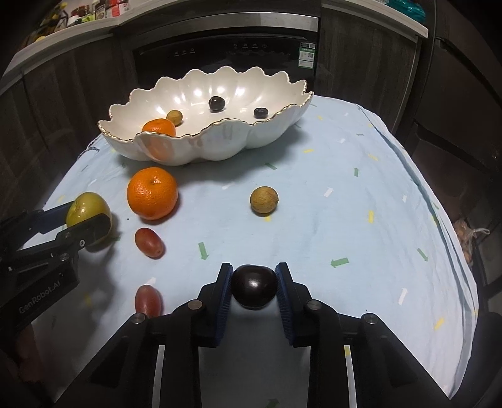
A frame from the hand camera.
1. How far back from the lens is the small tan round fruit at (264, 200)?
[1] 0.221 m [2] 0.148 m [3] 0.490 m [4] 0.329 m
[2] 0.148 m
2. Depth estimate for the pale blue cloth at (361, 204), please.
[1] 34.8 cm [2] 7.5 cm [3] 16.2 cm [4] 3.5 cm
[3] 16.2 cm
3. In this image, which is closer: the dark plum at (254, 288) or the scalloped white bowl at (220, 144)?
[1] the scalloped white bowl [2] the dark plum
[2] the dark plum
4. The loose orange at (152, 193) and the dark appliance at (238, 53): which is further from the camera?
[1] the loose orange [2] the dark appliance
[2] the dark appliance
